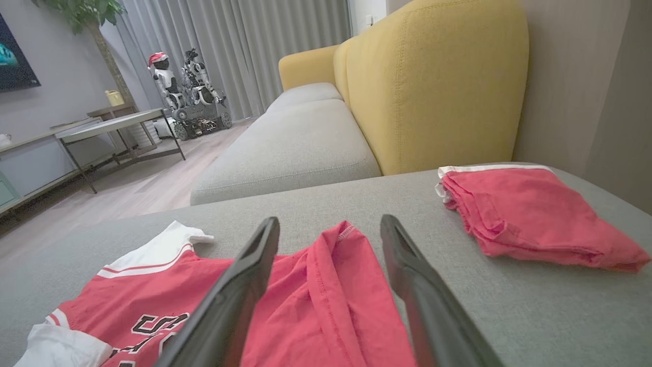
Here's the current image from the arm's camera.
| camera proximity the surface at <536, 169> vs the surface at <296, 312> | The surface at <296, 312>. |
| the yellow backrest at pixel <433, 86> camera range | 525 mm. |
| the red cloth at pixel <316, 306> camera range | 234 mm. |
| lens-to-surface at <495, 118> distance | 558 mm. |
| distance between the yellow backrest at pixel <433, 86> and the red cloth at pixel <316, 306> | 507 mm. |
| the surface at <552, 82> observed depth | 483 mm. |
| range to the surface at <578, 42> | 418 mm. |
